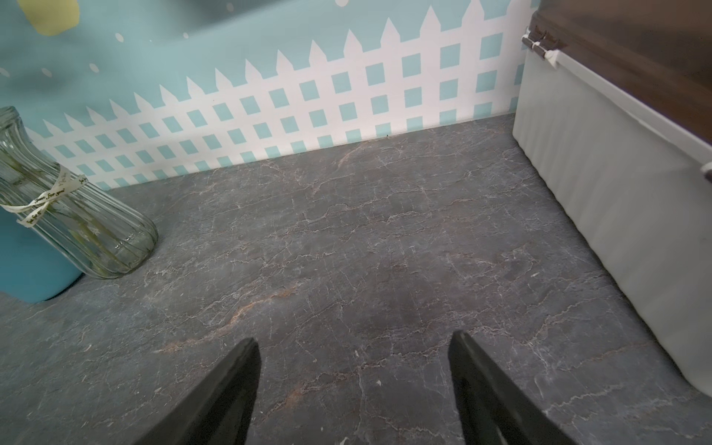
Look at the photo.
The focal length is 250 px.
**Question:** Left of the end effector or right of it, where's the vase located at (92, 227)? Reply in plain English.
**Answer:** To grasp the vase located at (92, 227), the jaws have to slide left.

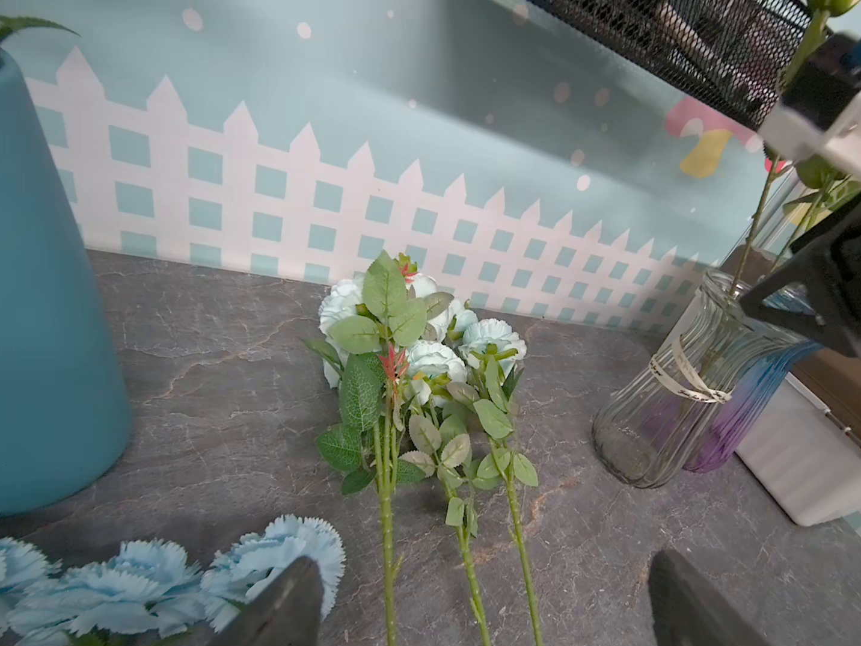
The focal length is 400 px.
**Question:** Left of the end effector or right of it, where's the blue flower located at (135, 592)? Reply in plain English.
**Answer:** To grasp the blue flower located at (135, 592), the jaws have to slide left.

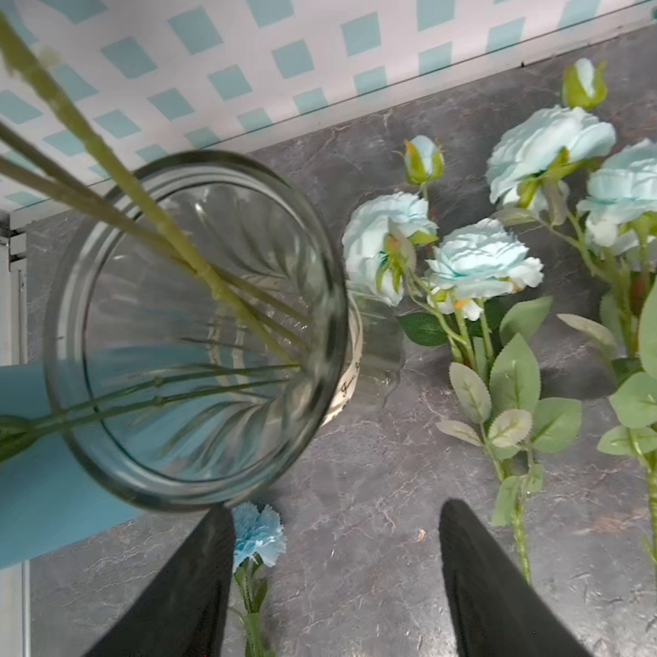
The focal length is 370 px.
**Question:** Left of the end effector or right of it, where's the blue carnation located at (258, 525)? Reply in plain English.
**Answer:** To grasp the blue carnation located at (258, 525), the jaws have to slide left.

